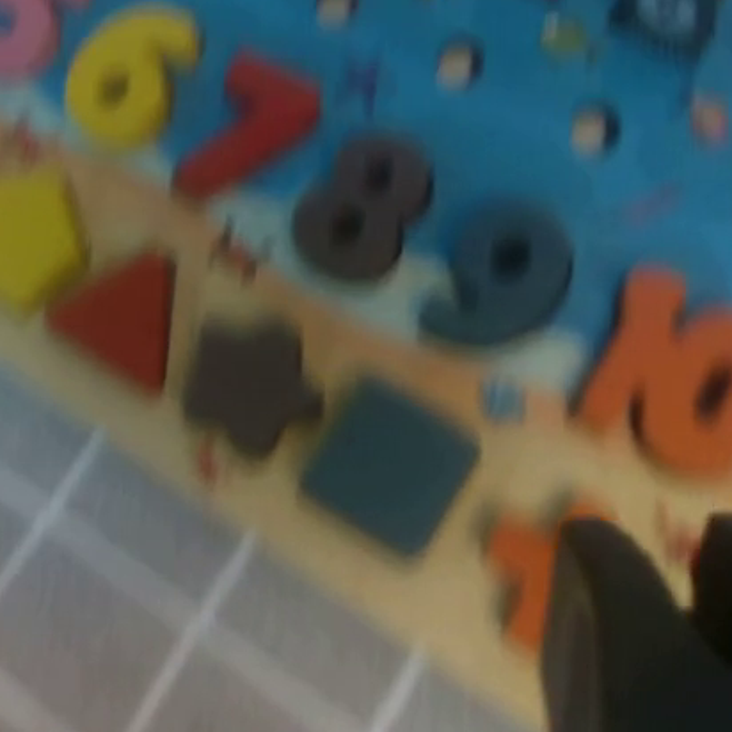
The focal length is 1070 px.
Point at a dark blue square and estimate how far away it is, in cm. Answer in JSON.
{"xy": [389, 459], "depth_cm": 26.4}
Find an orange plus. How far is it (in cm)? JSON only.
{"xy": [517, 567], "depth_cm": 24.9}
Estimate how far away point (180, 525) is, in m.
0.275
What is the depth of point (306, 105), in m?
0.293
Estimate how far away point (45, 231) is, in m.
0.297
